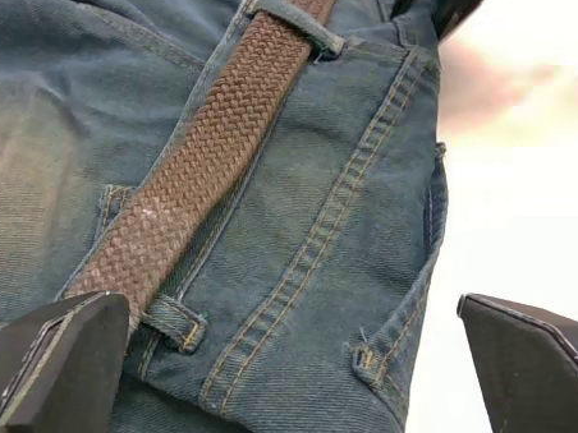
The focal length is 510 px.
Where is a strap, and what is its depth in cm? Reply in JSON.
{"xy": [141, 248], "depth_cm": 16.8}
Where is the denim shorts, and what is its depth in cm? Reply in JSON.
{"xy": [21, 107], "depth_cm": 20.5}
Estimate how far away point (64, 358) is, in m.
0.068
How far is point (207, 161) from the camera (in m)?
0.194
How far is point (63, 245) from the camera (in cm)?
18.5
